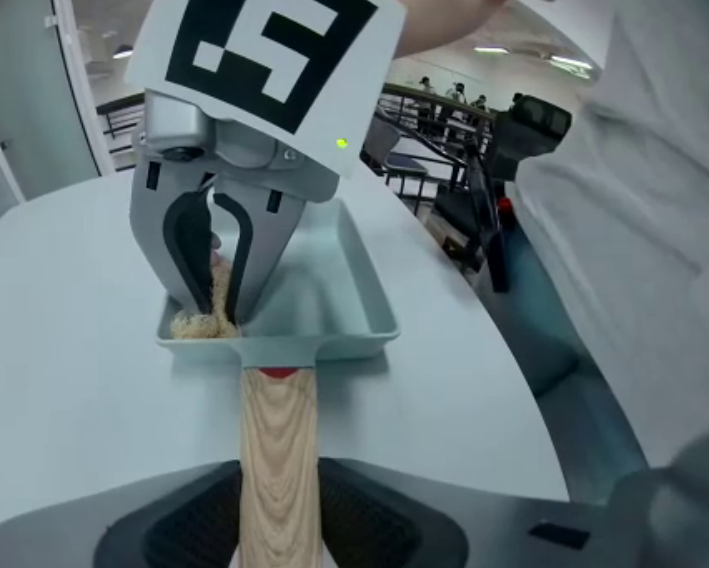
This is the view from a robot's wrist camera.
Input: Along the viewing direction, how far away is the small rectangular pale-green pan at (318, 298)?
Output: Roughly 8.9 inches
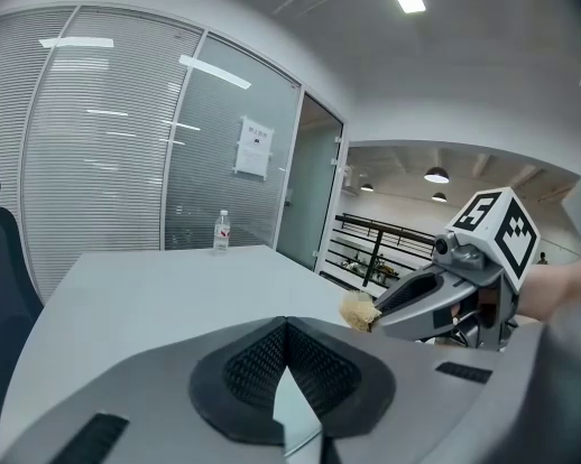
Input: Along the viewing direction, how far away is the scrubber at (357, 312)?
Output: Roughly 5.5 inches
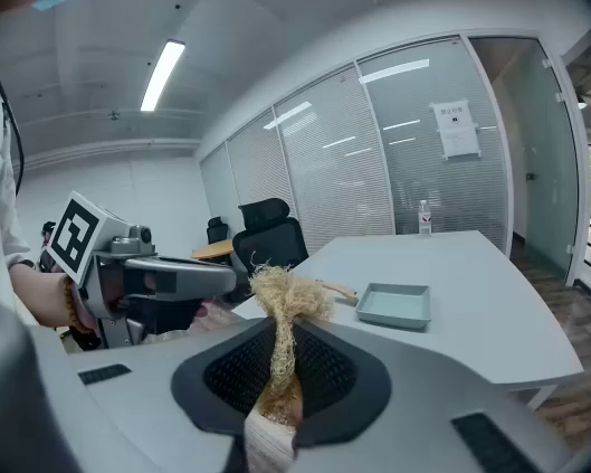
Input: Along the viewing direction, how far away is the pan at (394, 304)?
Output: Roughly 16.4 inches
